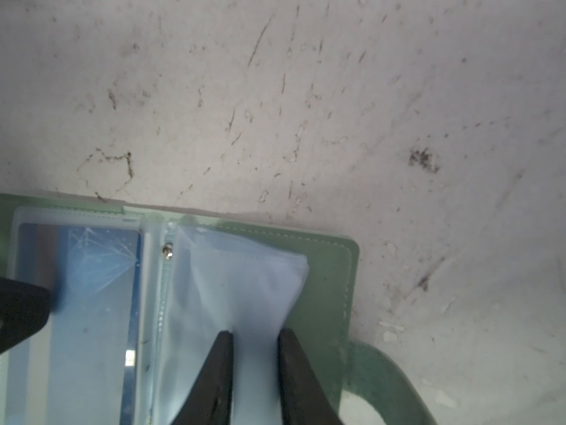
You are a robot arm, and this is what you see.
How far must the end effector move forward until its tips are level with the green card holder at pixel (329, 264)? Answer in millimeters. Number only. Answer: 19
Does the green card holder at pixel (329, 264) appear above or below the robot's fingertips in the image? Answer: Above
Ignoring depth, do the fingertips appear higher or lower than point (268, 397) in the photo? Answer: Higher
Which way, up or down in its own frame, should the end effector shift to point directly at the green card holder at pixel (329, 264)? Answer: up
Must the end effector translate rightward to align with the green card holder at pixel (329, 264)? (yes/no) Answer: Yes
